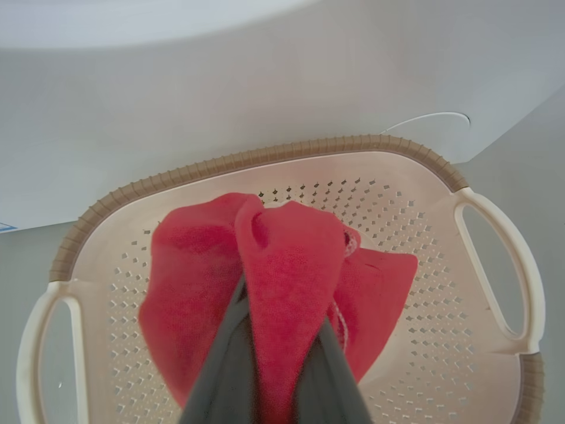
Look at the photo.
Operator: Could you work out the distance between point [217, 23] and the basket at [321, 145]? Roughly is fine. Don't use digits.
Robot: eleven centimetres
Operator: Are the camera and the basket at [321, 145] more than 50 centimetres apart? Write 1 for yes and 0 for no.
Robot: 0
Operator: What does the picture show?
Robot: A gripper is over a pale perforated basket with a red cloth, next to a large white object on a grey surface.
Operator: From this vantage point, how far off is point [560, 320]? Roughly is fine. Don't use digits.
Robot: thirty-five centimetres
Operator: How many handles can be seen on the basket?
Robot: Two handles
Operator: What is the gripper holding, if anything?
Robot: It is holding a piece of red fabric.
Operator: Looking at this photo, is point [476, 318] or point [261, 134] farther from where the picture was taken?
Robot: point [261, 134]
